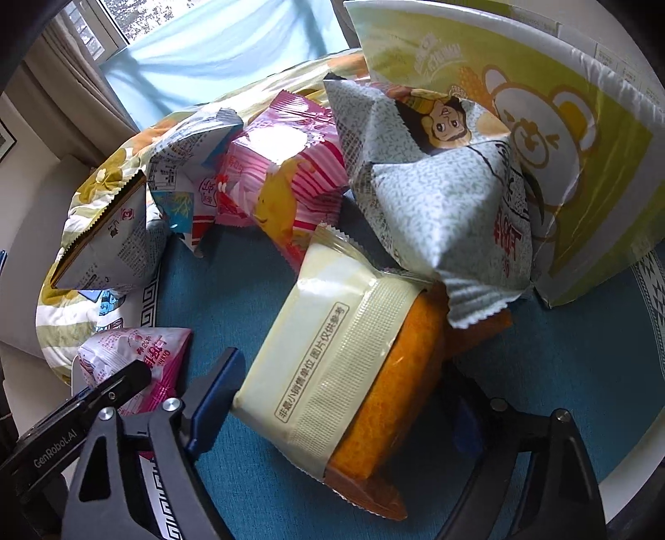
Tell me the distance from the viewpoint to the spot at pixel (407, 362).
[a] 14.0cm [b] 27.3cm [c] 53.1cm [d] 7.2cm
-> d
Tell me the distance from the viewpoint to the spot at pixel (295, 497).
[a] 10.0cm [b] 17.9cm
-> a
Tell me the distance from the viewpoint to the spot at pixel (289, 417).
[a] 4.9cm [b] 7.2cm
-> b
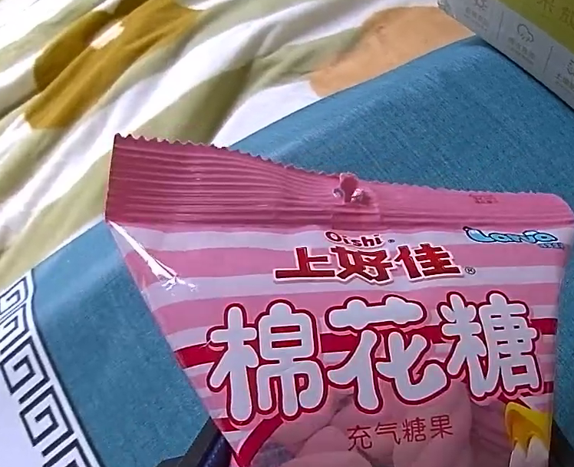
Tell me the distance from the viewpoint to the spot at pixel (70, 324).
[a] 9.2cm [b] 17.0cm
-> b
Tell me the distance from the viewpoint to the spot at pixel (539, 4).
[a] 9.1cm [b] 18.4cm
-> b
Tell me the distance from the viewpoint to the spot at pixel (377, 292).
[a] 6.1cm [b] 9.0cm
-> b
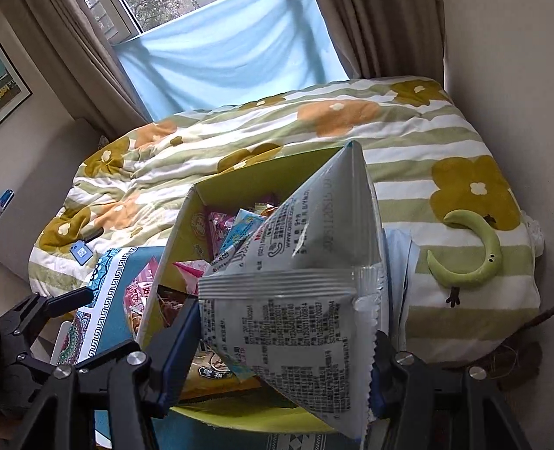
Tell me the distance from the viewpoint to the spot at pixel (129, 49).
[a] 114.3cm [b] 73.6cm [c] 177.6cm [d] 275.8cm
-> a
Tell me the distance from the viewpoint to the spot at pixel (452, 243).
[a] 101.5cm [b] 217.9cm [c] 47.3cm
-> c
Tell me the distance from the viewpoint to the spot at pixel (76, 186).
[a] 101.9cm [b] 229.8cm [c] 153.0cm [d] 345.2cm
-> a
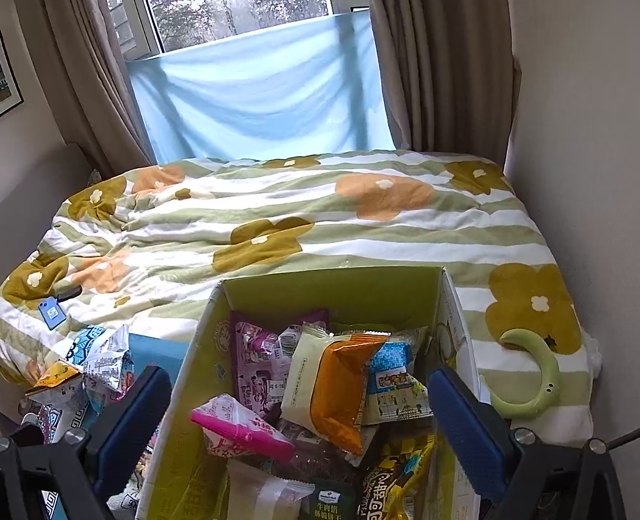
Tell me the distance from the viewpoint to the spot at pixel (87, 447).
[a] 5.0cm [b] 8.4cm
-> a
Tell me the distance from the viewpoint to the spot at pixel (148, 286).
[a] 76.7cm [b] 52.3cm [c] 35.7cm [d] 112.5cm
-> a
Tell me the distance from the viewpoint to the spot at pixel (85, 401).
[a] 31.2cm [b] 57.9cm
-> a
